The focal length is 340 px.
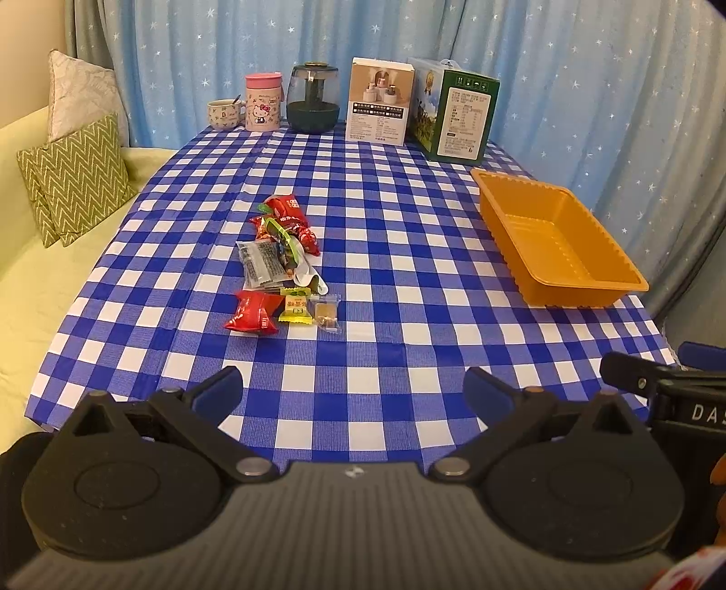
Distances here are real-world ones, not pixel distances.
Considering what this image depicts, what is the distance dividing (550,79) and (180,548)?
111.5cm

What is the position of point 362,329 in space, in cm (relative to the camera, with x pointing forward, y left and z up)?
(32.8, -0.9, -4.1)

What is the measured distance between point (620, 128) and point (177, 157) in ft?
4.13

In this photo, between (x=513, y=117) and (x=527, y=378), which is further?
(x=513, y=117)

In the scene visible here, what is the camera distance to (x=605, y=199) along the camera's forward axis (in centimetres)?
92.0

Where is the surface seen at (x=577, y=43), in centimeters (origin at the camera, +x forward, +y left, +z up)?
(60.8, -63.6, 69.2)

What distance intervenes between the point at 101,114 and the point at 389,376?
1.37 metres

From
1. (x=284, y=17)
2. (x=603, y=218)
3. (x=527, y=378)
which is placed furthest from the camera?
(x=603, y=218)

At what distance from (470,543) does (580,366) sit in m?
0.36

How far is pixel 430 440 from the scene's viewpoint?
0.25 m

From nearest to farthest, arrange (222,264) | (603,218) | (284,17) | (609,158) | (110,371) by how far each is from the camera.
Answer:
(110,371), (222,264), (284,17), (609,158), (603,218)

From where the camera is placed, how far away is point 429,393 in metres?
0.28

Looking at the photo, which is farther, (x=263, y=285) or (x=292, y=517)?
(x=263, y=285)

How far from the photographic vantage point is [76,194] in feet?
2.75

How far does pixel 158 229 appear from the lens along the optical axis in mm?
413

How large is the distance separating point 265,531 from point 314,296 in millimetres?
308

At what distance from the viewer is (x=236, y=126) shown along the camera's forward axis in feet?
2.42

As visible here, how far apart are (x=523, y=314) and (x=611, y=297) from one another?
0.469ft

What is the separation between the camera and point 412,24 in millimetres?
663

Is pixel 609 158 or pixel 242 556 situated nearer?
pixel 242 556

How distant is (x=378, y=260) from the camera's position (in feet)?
1.34

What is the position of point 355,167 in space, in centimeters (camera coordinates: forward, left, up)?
(59.1, -0.4, 21.8)

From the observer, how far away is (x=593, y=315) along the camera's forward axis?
0.37m
